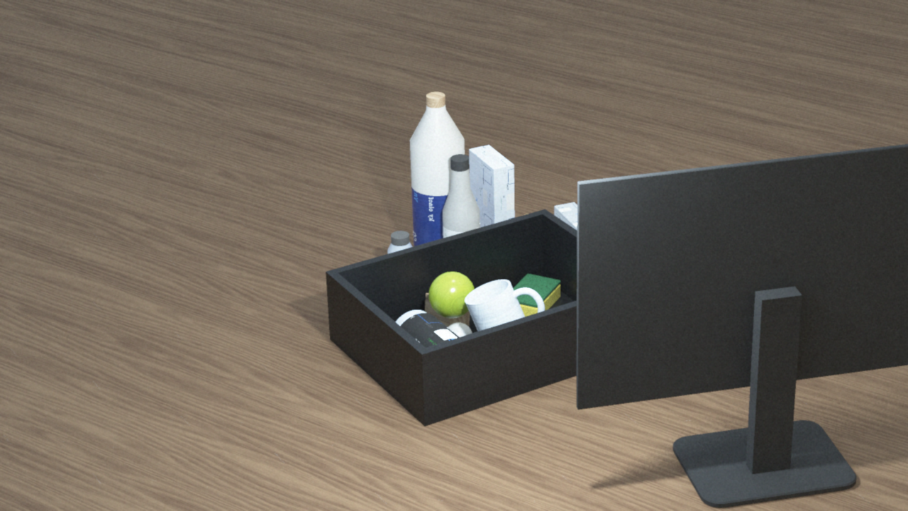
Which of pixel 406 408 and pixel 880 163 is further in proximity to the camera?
pixel 406 408

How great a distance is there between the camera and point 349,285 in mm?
2871

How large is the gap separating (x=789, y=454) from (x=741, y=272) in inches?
11.30

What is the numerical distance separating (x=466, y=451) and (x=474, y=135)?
1.109 m

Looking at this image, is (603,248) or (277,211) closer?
(603,248)

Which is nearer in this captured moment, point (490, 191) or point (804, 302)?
point (804, 302)

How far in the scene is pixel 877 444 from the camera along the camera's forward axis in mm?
2666

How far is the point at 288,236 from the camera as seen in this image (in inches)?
129.60

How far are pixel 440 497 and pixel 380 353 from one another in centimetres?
31.0

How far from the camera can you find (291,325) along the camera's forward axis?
3012 mm

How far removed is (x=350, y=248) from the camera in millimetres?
3247

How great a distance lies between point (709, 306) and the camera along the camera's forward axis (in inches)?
97.87

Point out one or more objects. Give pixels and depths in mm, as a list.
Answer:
- box (491,184): 3138 mm

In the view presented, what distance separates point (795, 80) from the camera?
152.24 inches

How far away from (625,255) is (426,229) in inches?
28.44

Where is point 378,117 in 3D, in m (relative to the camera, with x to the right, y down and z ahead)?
(-0.149, -0.272, 3.750)

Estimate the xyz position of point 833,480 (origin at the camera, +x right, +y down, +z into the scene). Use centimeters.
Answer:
(51.3, 30.5, 257.2)

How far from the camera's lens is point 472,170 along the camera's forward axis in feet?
10.489
